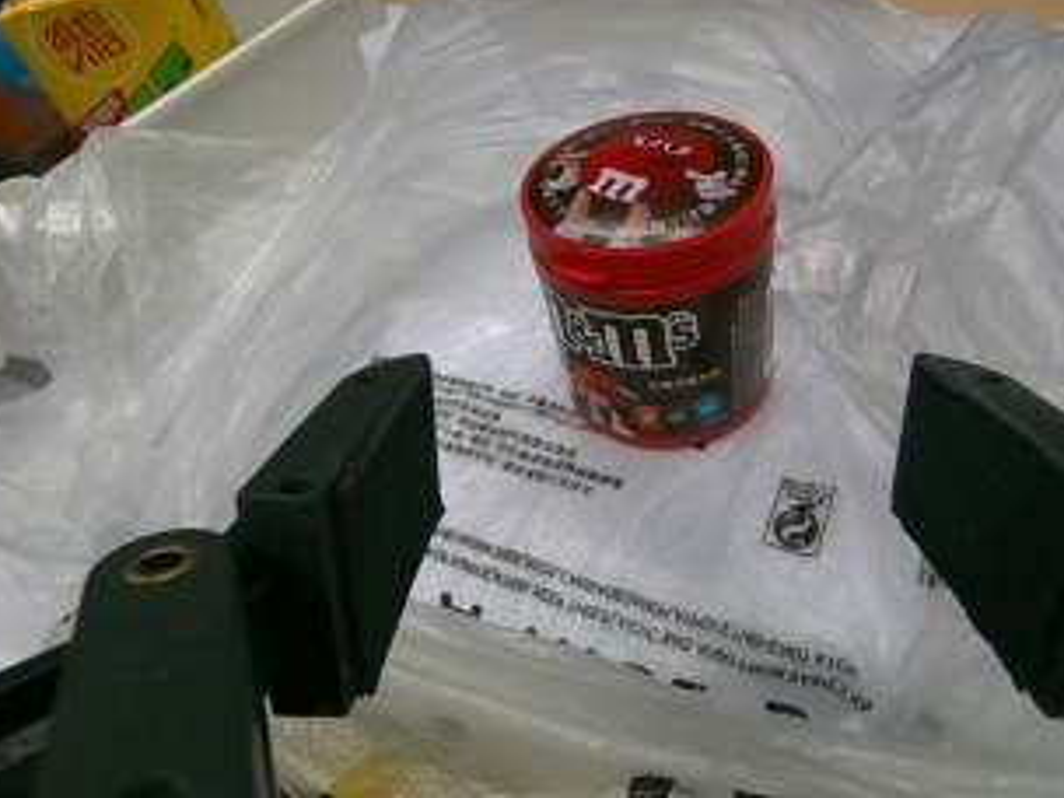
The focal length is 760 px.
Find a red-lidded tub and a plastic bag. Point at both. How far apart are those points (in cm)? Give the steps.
Red-lidded tub: at (645, 194), depth ≈ 18.1 cm
Plastic bag: at (1016, 232), depth ≈ 16.2 cm
Offset in the image plane ≈ 8.0 cm
Depth offset = 18.1 - 16.2 = 1.9 cm
Distance = √(offset in the image plane² + depth offset²) = √(8.0² + 1.9²) = 8.2 cm
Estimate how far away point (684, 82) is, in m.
0.256
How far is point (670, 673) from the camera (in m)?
0.178
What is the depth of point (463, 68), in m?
0.260
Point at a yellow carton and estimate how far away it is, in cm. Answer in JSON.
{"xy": [113, 22], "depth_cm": 28.4}
